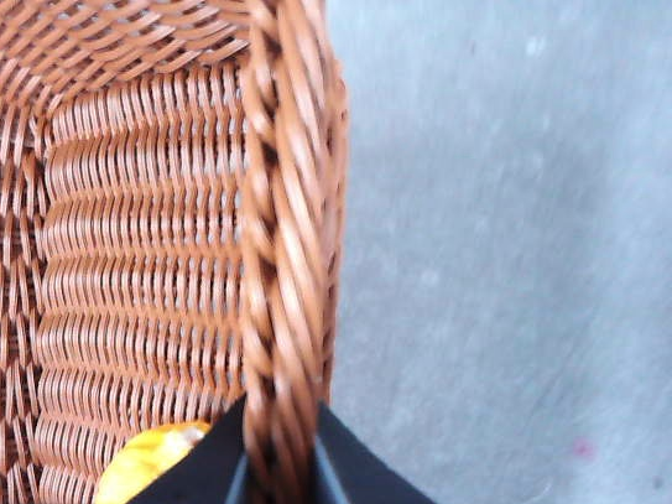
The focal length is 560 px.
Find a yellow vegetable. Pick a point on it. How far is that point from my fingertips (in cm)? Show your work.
Where the fingertips would meet: at (285, 403), depth ≈ 13.4 cm
Yellow vegetable: at (150, 452), depth ≈ 17.3 cm
Ahead = object depth - fingertip depth = 17.3 - 13.4 = 3.9 cm
Right of the fingertips ≈ -4.2 cm
Down from the fingertips ≈ 2.3 cm
Straight-line distance = √(ahead² + right² + down²) = √(3.9² + (-4.2)² + 2.3²) = 6.2 cm
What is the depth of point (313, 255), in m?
0.100
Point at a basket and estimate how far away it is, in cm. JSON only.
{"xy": [112, 176], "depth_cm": 22.7}
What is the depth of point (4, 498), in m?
0.239
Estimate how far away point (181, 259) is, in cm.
20.2
